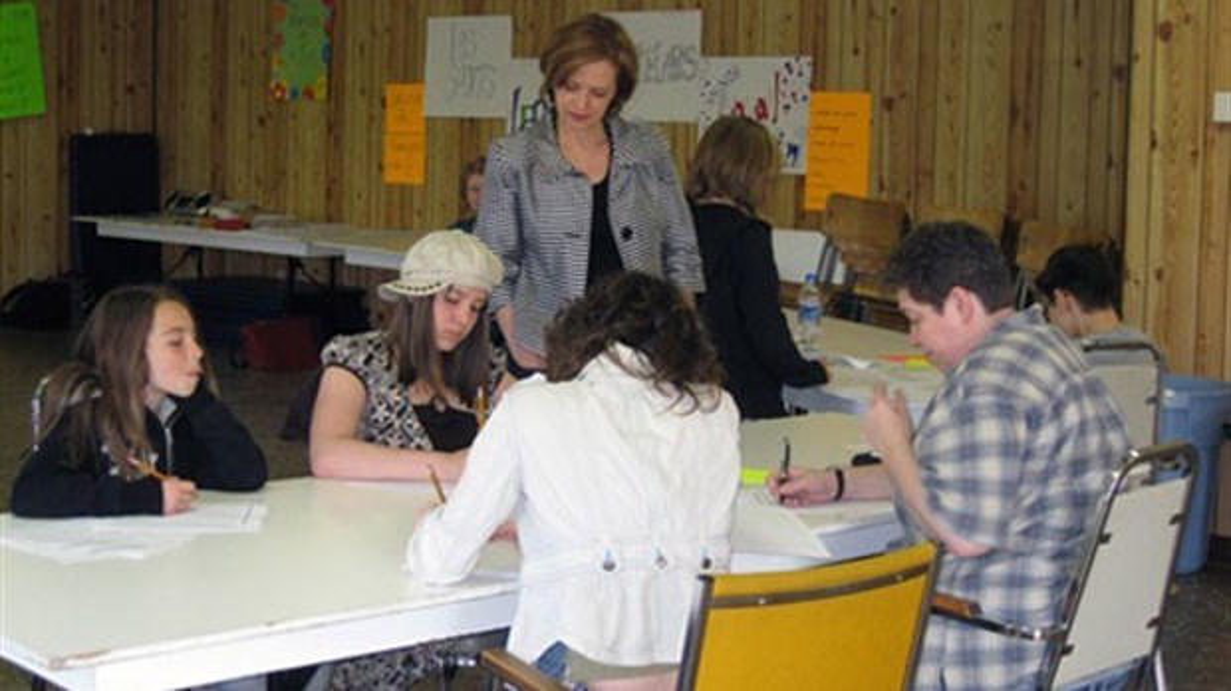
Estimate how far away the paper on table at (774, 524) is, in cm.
328.1
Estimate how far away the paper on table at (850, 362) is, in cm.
538.5
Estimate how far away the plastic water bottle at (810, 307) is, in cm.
574.6
